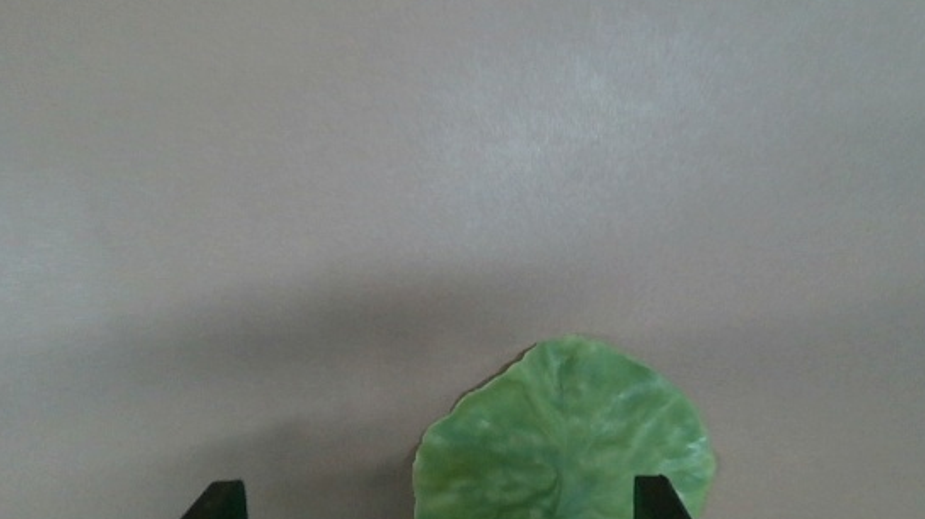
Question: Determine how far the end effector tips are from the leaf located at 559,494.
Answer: 10.6cm

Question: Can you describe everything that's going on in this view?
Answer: A plain grey-brown surface fills most of the view, with a soft sheen near the top and blurry shadows lower down on the left. At the bottom, a green, veined piece that looks like a lettuce or cabbage leaf is partly cut off by the frame. Two dark tips, probably the gripper's fingers, poke in from the bottom edge, and one of them overlaps the green piece.

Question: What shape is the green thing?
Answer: It is roughly round, with a slightly uneven edge and its bottom cut off by the frame.

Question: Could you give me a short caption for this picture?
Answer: A green, leaf-like piece rests on a plain greyish surface near a gripper's dark fingertips.

